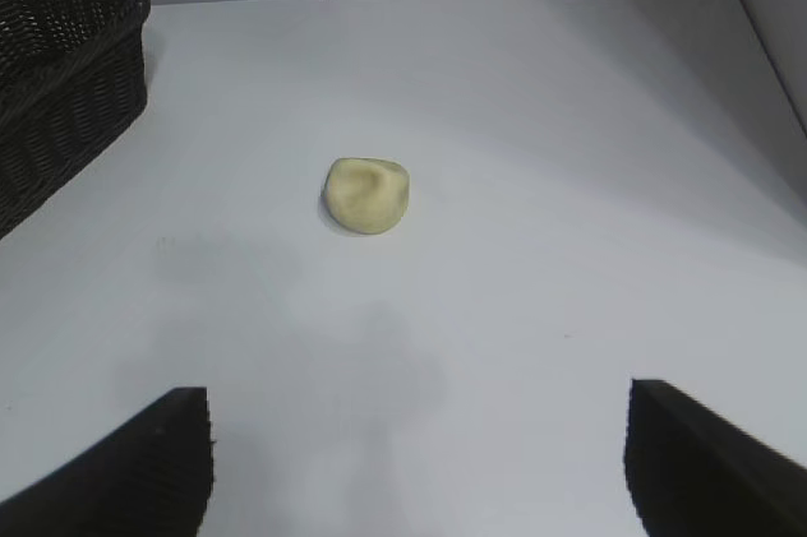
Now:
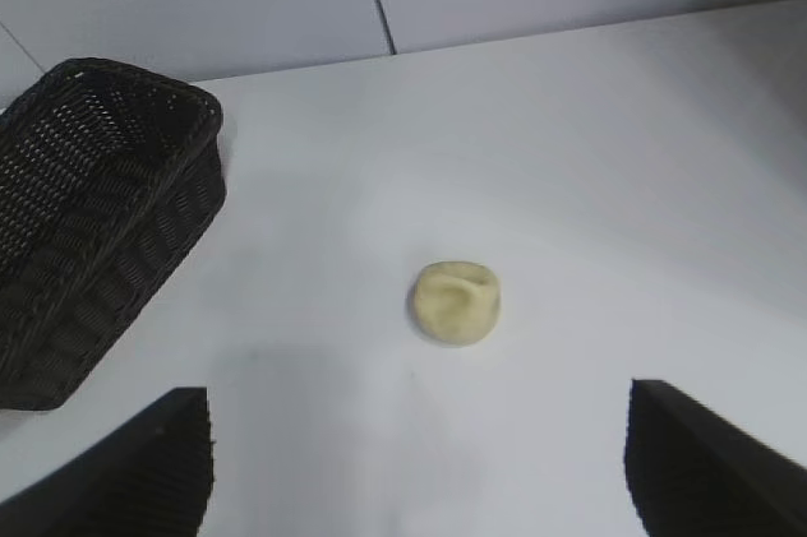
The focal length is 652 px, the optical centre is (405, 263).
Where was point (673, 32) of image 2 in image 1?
out of view
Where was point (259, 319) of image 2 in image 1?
[171, 211]
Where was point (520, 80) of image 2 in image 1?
[447, 23]
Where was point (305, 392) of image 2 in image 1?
[212, 273]
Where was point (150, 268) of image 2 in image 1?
[59, 154]
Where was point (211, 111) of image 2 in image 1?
[138, 3]
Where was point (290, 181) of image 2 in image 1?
[215, 95]
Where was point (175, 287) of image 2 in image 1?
[85, 181]
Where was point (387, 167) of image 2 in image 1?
[313, 88]
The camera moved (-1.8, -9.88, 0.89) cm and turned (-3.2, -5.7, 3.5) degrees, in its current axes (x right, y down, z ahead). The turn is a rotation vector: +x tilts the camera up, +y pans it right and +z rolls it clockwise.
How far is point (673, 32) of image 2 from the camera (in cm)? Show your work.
In image 1: out of view, so can't triangulate
Depth by eye ≈ 58.1 cm
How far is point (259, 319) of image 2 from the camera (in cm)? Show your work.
In image 1: (171, 211)
Lens distortion: small
Corrected for the turn = (171, 211) rotated by (3.2, 5.7, -3.5) degrees = (237, 188)
Shift in y = 188 - 319 = -131 px
Pixels from centre = 188 - 263 = -75 px
Depth = (focal length * move down - pixels from centre * move ahead) / shift = (652 * (-9.88) - (-75) * 0.89) / (-131) = (-6441.76 - (-66.75)) / (-131) = -6375.01 / (-131) = 48.7 cm
